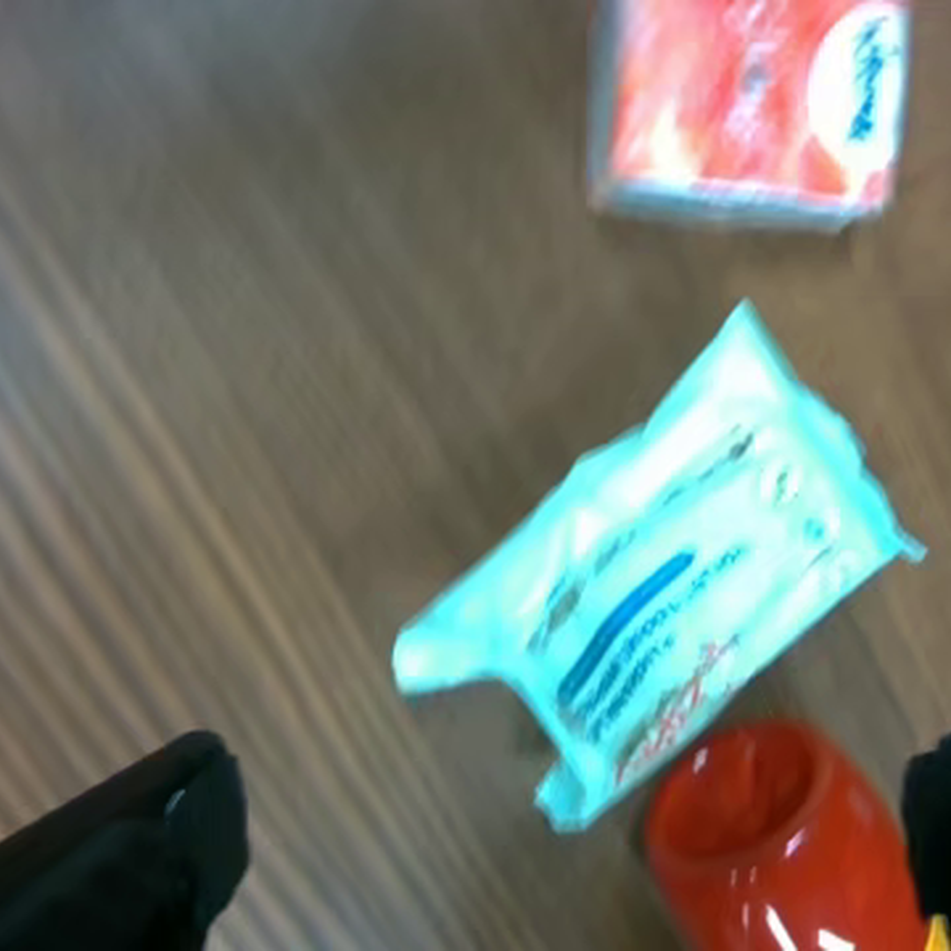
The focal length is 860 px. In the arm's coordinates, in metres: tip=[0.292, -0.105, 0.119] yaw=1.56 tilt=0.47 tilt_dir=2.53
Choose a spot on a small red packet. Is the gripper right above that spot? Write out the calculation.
Small red packet: pixel (748, 109)
Spot straight below the gripper: (443, 567)
Offset right in the picture ≈ 0.071 m
Offset up in the picture ≈ 0.115 m
Picture right, in the arm's axes = (cos(yaw), sin(yaw)) = (cos(1.56), sin(1.56)) = (0.011, 1.000)
Picture up, in the arm's axes = (-sin(yaw), cos(yaw)) = (-1.000, 0.011)
Move = offset right × picture right + offset up × picture up = 0.071 × (0.011, 1.000) + 0.115 × (-1.000, 0.011) = (-0.114, 0.072) m
New position = tip + move = (0.292, -0.105) + (-0.114, 0.072) = (0.178, -0.033) m
Distance to move = √((-0.114)² + 0.072²) = 0.135 m
Lined up (within 0.02 m)? 0.135 ≥ 0.02, so no
